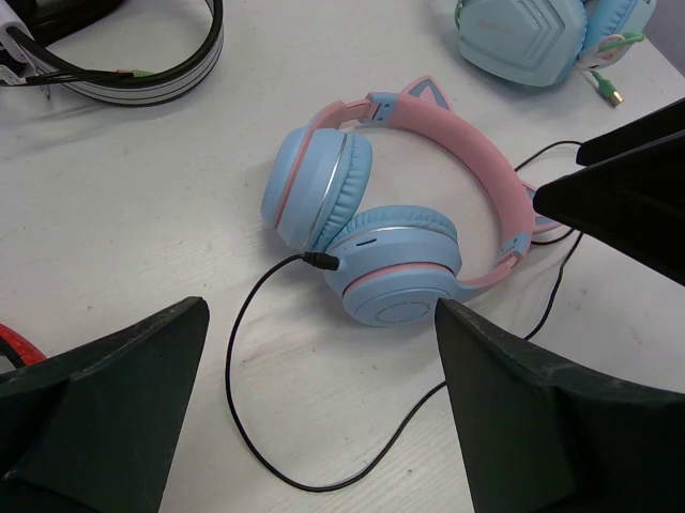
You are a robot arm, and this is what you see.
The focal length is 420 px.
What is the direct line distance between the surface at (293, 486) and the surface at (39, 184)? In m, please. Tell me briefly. Straight line: 0.254 meters.
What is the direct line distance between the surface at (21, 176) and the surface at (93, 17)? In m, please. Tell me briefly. Straight line: 0.156 meters.
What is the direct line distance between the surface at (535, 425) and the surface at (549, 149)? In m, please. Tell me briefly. Straight line: 0.384 meters.
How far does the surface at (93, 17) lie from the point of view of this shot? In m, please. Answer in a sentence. The surface at (93, 17) sits about 0.338 meters away.
